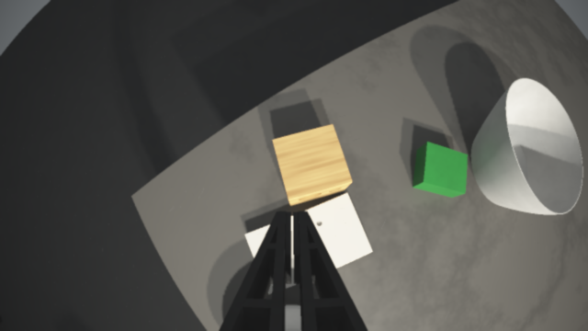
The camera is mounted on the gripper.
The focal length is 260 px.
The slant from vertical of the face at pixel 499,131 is 8 deg.
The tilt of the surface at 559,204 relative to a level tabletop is 80 deg.
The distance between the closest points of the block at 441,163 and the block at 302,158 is 3 in.
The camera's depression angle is 75 deg.
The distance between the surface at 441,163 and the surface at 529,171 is 8 in.
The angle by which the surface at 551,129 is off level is 78 deg.
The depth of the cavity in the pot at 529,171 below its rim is 4 in.
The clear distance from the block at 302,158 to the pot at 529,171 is 7 in.
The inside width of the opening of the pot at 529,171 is 7 in.
